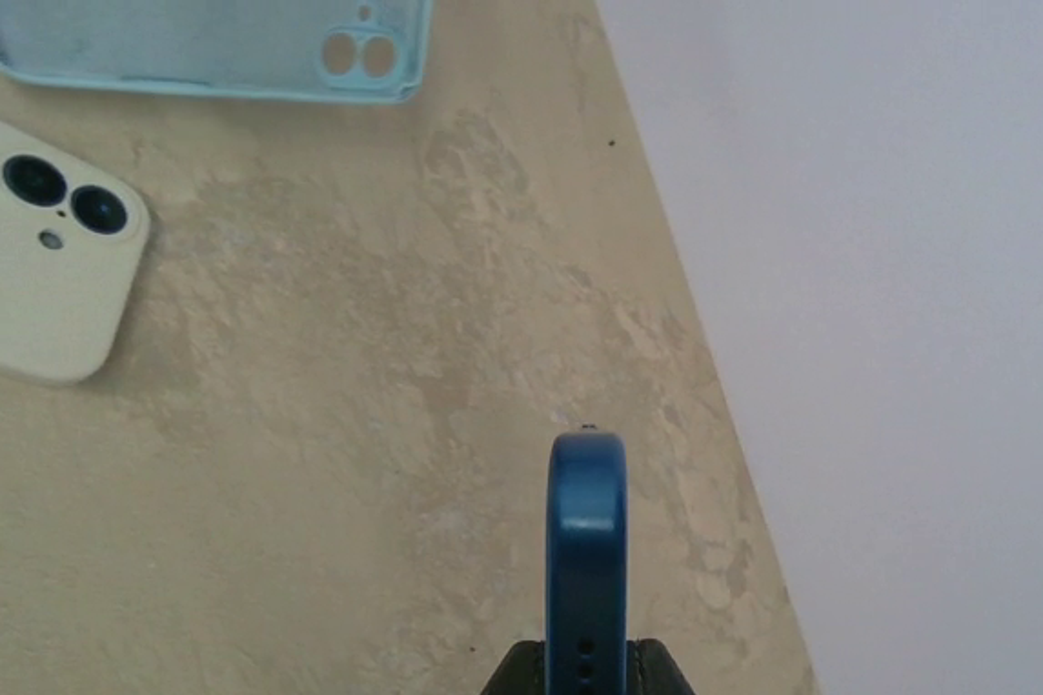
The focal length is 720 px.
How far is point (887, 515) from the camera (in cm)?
49.8
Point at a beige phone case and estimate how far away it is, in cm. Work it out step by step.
Position in the image: (62, 295)
Endpoints: (74, 157), (74, 381)
Apparent span = 381 - 157 = 224 px
Physical span: about 7.4 cm
Depth = focal length * physical span / apparent span = 720 * 7.4 / 224 = 23.8 cm
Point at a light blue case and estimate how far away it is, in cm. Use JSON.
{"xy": [277, 50], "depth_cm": 27.3}
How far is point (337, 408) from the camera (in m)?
0.30
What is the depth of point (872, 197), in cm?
44.6
